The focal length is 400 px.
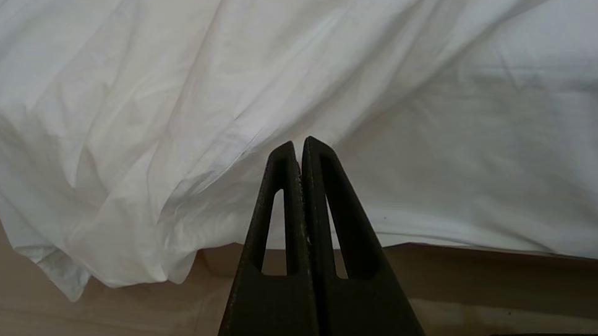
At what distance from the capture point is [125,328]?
2.519 ft

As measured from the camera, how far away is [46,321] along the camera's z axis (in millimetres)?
776

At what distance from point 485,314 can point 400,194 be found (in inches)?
17.02

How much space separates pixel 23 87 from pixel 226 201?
229mm

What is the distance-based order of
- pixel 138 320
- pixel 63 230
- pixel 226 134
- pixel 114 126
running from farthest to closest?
pixel 138 320 → pixel 63 230 → pixel 114 126 → pixel 226 134

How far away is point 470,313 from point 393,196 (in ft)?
1.383

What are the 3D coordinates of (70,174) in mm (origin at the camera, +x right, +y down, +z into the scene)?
(-193, 5, 326)

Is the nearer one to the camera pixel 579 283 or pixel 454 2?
pixel 454 2

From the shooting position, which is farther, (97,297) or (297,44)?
(97,297)

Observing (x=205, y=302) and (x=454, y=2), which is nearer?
(x=454, y=2)

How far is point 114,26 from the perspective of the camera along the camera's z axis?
33.6cm

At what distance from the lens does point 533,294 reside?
79.1cm

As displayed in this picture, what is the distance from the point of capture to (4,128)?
0.345 m

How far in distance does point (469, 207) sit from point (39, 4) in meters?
0.503

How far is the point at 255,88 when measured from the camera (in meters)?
0.231

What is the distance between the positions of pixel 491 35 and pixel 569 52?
0.213ft

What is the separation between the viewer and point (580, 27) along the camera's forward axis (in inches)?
14.60

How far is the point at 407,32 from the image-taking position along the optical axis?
0.892 feet

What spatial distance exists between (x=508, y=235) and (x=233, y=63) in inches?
15.95

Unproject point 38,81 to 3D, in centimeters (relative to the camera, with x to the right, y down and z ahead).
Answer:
(-22.7, -7.6, 33.4)

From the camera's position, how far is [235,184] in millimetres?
249

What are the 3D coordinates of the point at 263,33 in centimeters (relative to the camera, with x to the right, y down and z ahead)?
(-2.1, -8.1, 24.2)

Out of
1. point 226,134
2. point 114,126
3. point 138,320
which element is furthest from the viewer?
point 138,320
